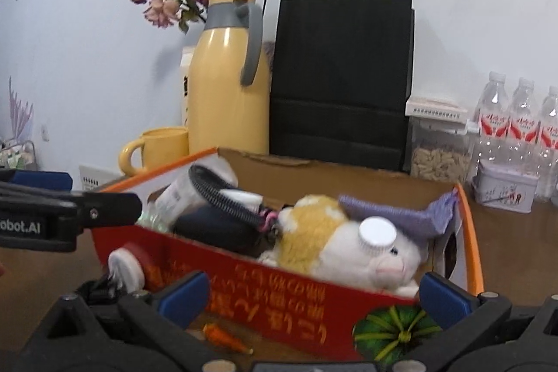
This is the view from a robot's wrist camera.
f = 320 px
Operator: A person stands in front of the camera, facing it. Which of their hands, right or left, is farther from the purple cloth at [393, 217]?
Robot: Right.
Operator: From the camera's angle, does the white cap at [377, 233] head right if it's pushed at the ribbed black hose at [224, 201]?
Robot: No.
